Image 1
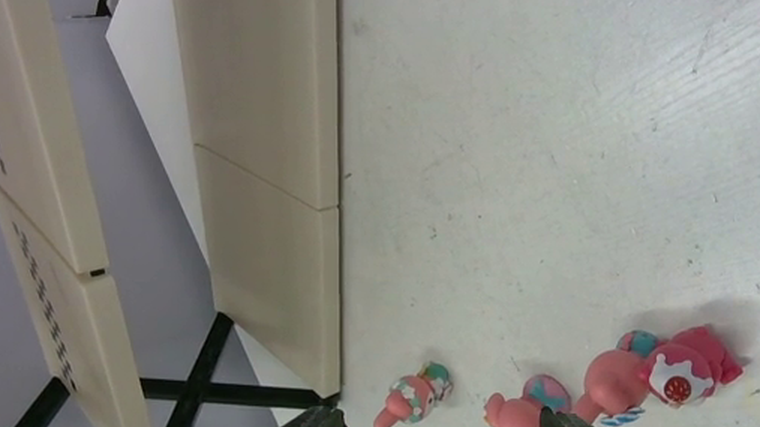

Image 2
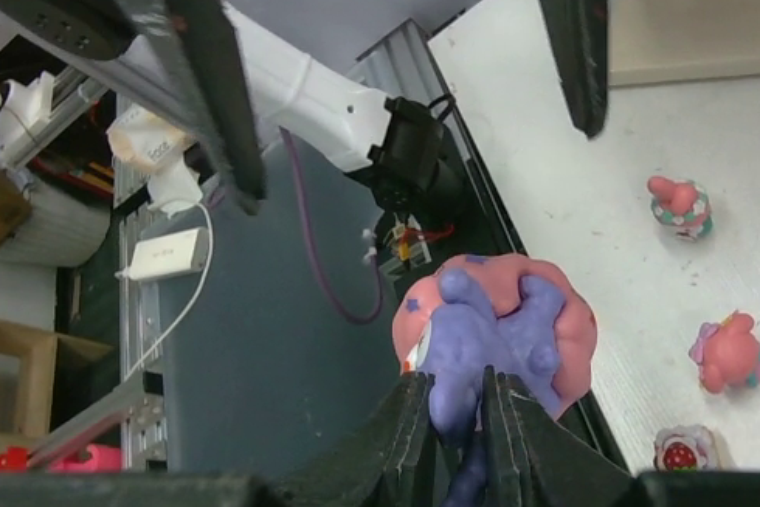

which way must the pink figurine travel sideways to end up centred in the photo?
left

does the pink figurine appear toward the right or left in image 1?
right

